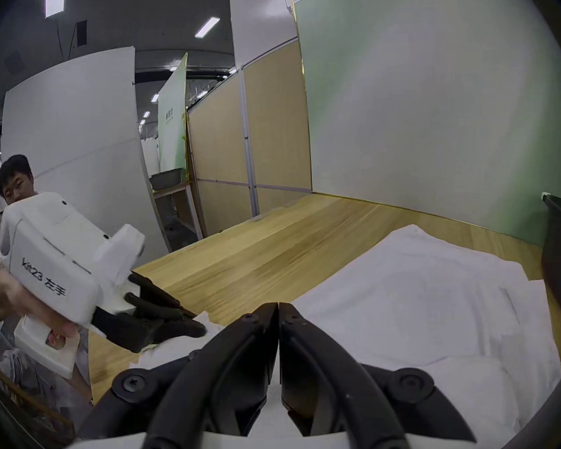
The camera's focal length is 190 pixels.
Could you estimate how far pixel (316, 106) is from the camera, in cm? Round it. 60cm
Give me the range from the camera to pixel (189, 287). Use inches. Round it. 12in
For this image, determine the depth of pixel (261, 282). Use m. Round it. 0.31m
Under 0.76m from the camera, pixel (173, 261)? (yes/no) Yes
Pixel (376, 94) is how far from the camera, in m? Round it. 0.44m
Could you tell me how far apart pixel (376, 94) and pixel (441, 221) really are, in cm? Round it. 41cm
